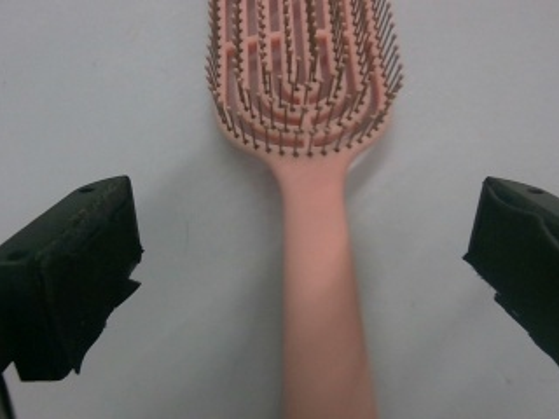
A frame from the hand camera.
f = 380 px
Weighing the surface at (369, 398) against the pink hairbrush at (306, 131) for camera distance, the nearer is the surface at (369, 398).
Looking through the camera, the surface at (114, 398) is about 128 mm away.
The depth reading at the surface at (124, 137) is 157 mm.
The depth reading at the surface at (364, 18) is 151 mm.
